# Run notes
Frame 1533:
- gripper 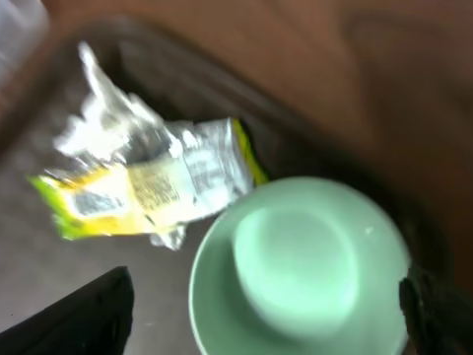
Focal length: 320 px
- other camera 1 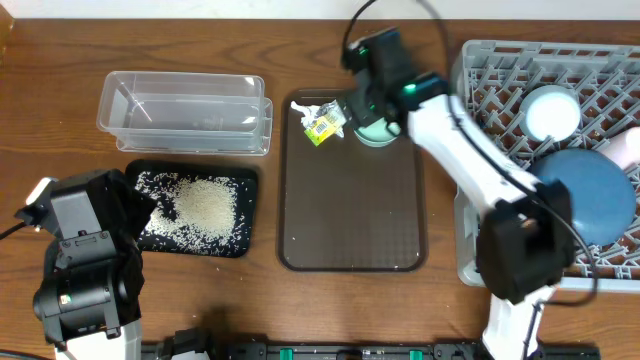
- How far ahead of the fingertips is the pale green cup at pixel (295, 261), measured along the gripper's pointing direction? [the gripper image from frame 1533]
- 0.102 m
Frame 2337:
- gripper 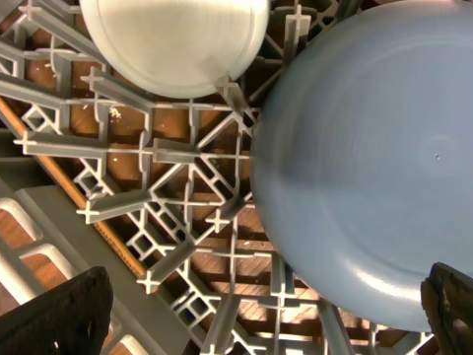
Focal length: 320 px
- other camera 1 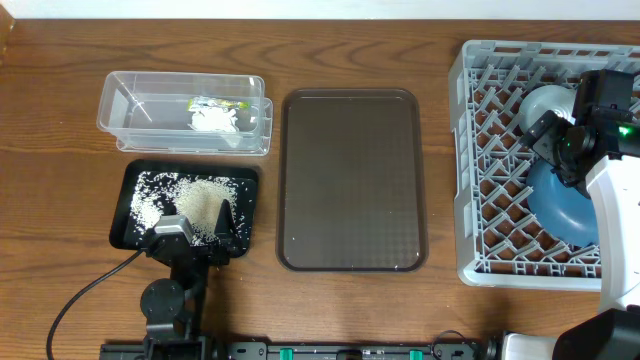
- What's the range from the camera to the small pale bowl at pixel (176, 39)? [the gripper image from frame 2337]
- 0.175 m
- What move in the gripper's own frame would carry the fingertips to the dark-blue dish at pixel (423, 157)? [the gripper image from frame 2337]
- 0.078 m to the right / 0.015 m up / 0.074 m forward
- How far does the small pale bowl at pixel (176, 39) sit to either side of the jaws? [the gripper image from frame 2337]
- 0.048 m to the left
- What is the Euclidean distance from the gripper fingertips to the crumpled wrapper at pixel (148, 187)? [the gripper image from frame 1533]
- 0.106 m
